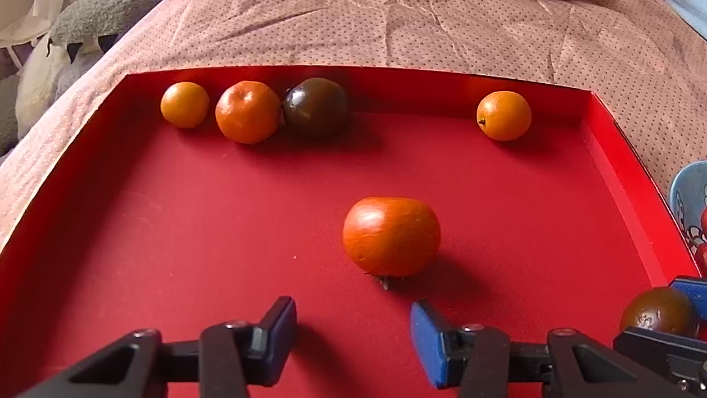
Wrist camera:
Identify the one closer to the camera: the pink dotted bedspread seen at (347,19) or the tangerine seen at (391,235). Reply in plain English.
It looks like the tangerine is nearer.
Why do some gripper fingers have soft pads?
Soft pads add grip and help avoid damaging delicate objects.
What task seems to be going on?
Picking up small round fruits or tomatoes
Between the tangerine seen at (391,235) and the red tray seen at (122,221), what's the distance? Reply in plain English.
They're about 15.0 centimetres apart.
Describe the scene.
A red tray sits on a pink dotted cloth, holding several small round orange and dark brown fruits or tomatoes. Black gripper fingers with blue pads reach in from the bottom edge, and another blue and black gripper is by a dark fruit at the right. Part of a light blue bowl with red items in it shows at the right edge.
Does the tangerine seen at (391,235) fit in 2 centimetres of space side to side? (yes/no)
No
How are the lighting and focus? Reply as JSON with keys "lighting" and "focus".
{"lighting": "bright enough, with soft shadows", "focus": "mostly clear, slightly soft"}
